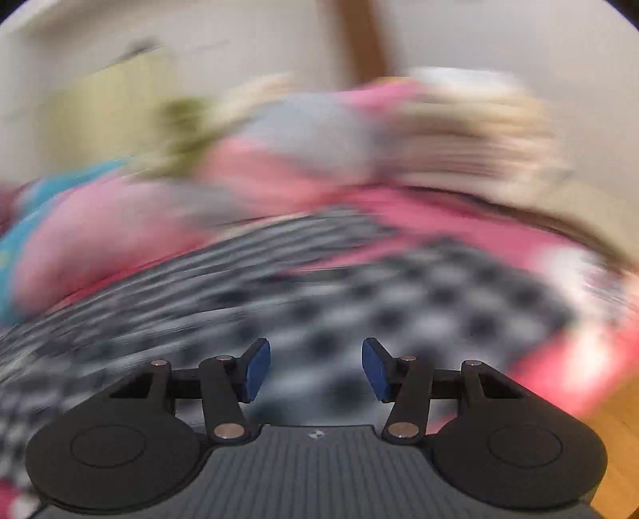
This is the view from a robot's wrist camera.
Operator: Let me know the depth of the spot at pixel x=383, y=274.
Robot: 34.3 cm.
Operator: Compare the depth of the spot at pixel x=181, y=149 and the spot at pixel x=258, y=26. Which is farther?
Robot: The spot at pixel x=258, y=26.
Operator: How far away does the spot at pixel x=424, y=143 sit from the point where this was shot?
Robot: 47.5 cm.
